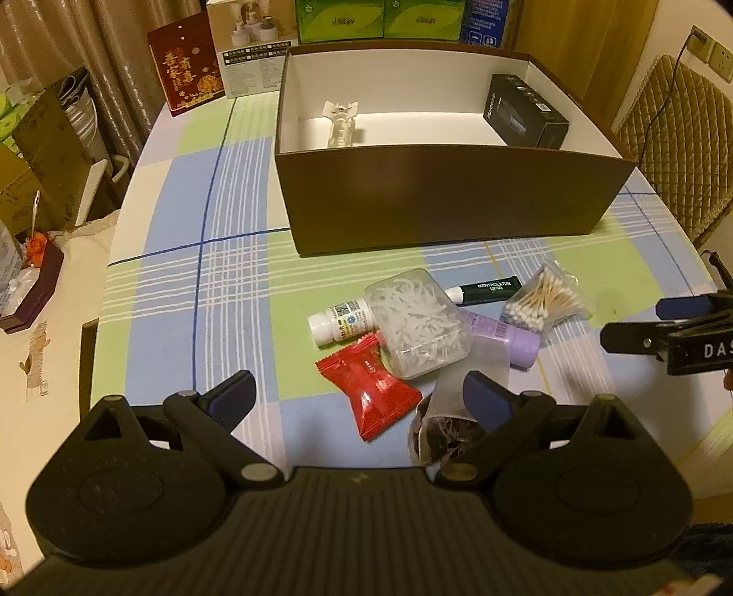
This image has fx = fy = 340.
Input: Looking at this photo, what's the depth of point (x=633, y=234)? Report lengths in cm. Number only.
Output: 34.0
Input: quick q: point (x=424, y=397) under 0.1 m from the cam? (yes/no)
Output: No.
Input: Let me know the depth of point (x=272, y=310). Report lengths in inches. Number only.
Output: 11.5
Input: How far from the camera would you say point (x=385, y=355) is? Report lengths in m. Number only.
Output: 0.263
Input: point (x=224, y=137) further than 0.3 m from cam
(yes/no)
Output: Yes.
